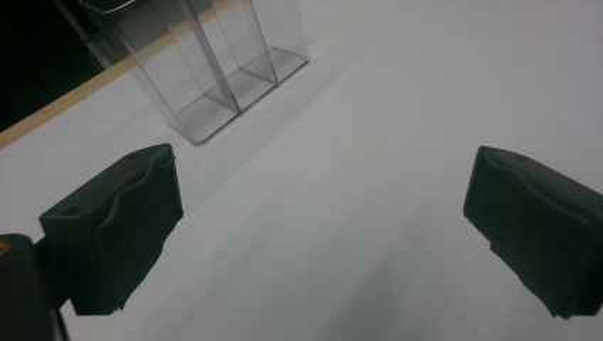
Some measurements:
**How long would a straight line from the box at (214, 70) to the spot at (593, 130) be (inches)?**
9in.

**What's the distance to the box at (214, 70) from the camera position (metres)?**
0.21m.

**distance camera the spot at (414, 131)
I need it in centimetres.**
19cm.

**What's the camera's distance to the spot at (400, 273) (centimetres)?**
14cm.

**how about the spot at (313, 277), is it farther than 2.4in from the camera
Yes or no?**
Yes.

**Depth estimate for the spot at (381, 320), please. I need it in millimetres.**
126mm.

